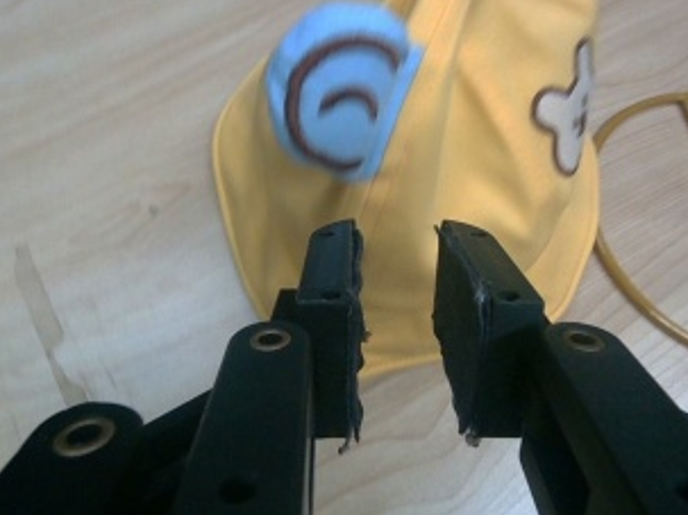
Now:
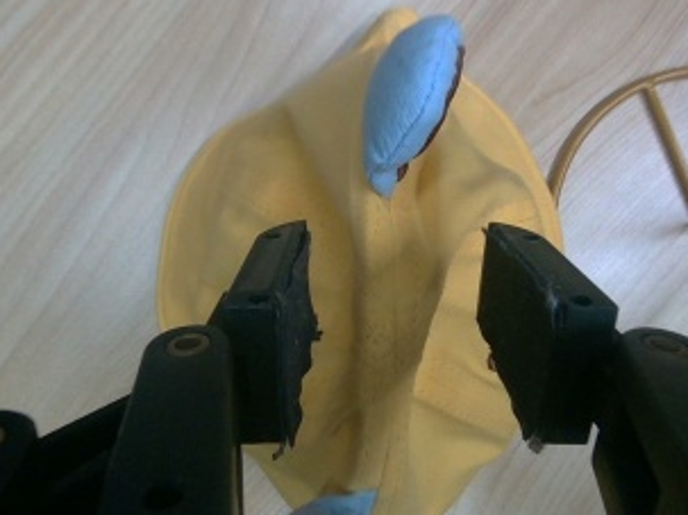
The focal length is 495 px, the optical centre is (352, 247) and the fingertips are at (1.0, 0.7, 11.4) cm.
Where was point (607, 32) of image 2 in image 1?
[652, 60]
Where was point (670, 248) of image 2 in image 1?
out of view
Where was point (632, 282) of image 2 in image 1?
[660, 245]
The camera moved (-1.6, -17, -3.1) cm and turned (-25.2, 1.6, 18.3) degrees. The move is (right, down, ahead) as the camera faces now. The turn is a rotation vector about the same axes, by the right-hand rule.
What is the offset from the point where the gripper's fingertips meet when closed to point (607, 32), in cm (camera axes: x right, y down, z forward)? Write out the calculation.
Same point in image 1: (652, 60)
Lens distortion: small
With the camera's turn undone = (652, 60) rotated by (25.2, -1.6, -18.3) degrees = (605, -389)
Disparity in y = -389 - 32 = -421 px
Pixels from centre = -389 - 247 = -636 px
Depth = (focal length × move down - pixels from centre × move ahead) / disparity = (495 × (-17) - (-636) × (-3.1)) / (-421) = (-8415 - 1971.6) / (-421) = -10386.6 / (-421) = 24.7 cm
Right of the camera ≈ 12.9 cm
Down from the camera ≈ -10.9 cm
From the fingertips = (right, down, depth) - fingertips = (12.9, -10.9, 24.7) - (1.0, 0.7, 11.4) = (11.9, -11.6, 13.3) cm
Between the fingers? no
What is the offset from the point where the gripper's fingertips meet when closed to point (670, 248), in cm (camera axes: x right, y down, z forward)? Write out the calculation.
Same point in image 1: out of view, so can't triangulate
Estimated depth ≈ 24.7 cm
Right of the camera ≈ 16.1 cm
Down from the camera ≈ 0.0 cm
From the fingertips = (right, down, depth) - fingertips = (16.1, 0.0, 24.7) - (1.0, 0.7, 11.4) = (15.1, -0.7, 13.3) cm
Between the fingers? no
